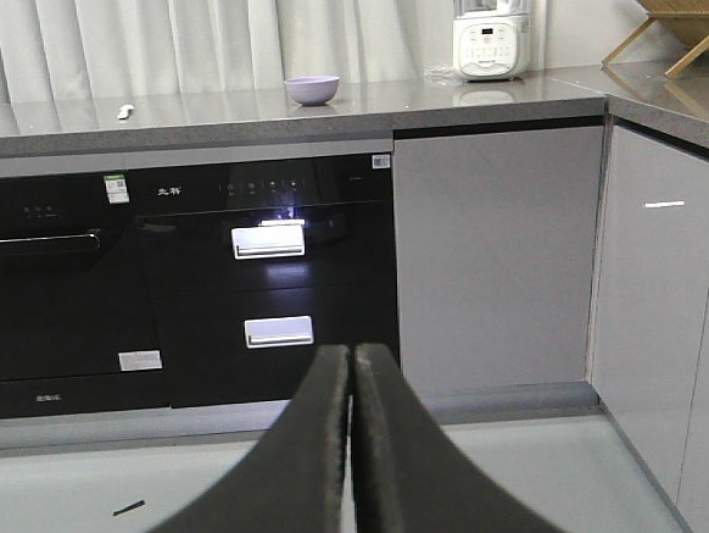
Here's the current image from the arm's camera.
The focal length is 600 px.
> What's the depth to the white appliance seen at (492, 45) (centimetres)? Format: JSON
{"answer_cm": 156}
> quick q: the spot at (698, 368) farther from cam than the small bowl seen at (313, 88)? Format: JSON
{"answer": false}
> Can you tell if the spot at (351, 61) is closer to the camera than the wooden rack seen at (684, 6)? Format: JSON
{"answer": false}
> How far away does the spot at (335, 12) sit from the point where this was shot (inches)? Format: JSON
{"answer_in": 70}
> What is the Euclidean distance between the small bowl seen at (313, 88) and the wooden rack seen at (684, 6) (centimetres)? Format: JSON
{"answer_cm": 94}
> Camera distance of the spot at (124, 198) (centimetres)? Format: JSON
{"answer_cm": 134}
